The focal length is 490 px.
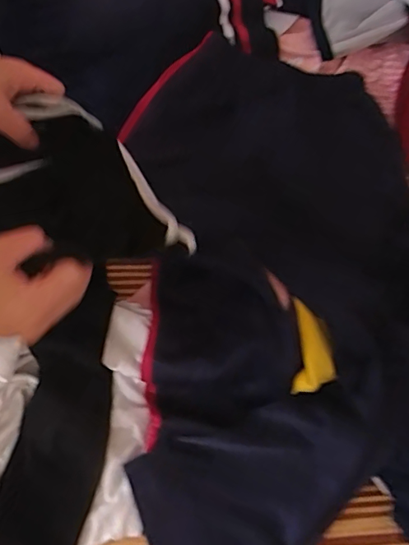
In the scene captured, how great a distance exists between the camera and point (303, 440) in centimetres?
53.8

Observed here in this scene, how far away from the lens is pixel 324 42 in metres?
0.60

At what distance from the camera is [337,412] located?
1.761ft

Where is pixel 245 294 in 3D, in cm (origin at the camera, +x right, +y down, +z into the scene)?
(4.1, 1.7, 51.7)

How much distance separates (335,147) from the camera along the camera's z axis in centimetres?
55.8

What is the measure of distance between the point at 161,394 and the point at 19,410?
145 millimetres

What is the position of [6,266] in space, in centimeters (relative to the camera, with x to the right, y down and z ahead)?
(-13.6, -0.6, 33.7)

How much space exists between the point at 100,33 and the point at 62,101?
0.31 meters

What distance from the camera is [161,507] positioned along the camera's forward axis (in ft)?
1.76

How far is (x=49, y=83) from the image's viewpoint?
38.8 cm

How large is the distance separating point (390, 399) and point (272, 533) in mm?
175

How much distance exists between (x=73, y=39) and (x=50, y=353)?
1.358 ft

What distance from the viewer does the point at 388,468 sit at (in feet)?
1.76

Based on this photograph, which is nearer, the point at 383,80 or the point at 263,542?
the point at 263,542

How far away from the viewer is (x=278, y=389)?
1.763 feet

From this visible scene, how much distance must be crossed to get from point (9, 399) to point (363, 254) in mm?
399

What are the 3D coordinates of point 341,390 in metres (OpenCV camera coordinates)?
(0.139, 0.113, 0.548)

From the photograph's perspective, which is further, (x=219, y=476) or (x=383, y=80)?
(x=383, y=80)

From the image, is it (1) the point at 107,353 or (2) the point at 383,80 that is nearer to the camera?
(1) the point at 107,353

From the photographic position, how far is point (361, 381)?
55.2 cm

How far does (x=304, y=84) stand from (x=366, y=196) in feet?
0.58
